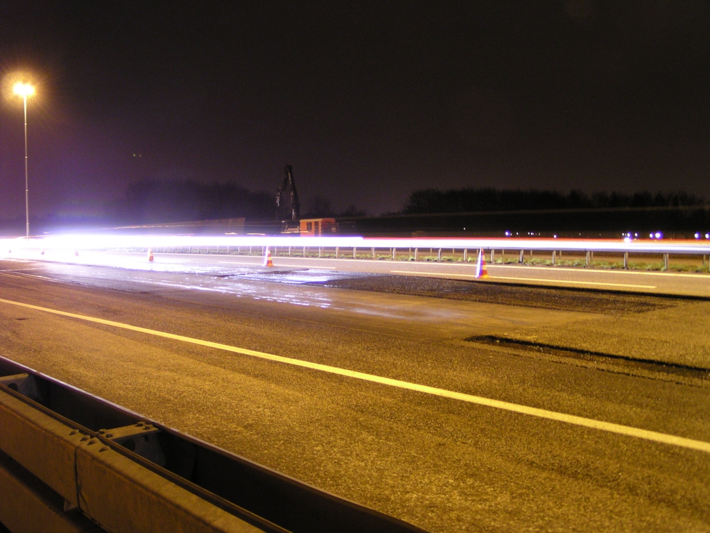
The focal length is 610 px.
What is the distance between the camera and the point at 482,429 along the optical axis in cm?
540

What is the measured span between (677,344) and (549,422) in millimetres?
4550

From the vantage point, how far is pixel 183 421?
5668 mm

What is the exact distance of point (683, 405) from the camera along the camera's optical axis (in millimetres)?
6086

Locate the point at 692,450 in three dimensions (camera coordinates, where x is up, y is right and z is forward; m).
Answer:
(-1.46, 2.67, 4.83)

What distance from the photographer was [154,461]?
334 cm

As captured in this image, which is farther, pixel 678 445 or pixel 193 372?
pixel 193 372

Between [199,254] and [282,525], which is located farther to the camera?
[199,254]

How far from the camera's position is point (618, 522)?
3662mm

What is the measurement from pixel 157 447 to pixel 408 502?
5.36 feet

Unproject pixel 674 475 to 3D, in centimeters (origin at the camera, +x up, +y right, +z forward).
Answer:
(-148, 227, 434)

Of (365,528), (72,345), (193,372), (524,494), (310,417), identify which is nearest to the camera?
(365,528)

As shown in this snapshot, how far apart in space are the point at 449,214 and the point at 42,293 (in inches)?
2626

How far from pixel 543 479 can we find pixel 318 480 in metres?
1.59

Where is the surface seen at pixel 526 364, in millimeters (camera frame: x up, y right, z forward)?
(-1273, 2243, 7984)

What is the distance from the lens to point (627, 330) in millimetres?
10125

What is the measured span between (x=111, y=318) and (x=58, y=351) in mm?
3183

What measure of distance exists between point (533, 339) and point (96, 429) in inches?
286

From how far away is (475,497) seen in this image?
13.2ft

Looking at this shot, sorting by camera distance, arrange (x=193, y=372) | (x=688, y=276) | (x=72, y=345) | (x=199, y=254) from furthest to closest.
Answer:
1. (x=199, y=254)
2. (x=688, y=276)
3. (x=72, y=345)
4. (x=193, y=372)

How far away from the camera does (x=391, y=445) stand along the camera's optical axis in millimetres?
5031

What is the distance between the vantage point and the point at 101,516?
9.55 feet

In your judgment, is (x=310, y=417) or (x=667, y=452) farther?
(x=310, y=417)
